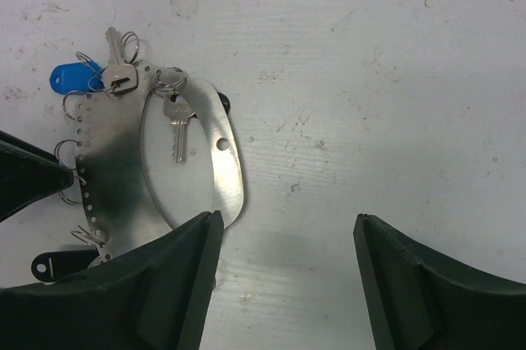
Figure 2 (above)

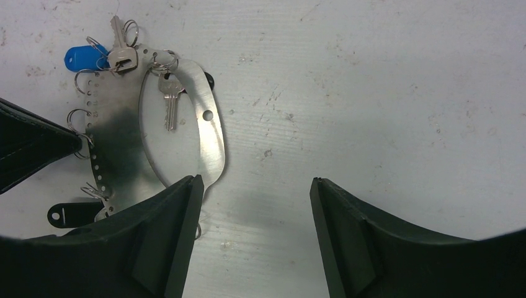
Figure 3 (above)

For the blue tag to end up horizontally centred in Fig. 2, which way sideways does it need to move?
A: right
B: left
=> A: right
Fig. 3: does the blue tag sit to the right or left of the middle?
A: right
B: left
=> B: left
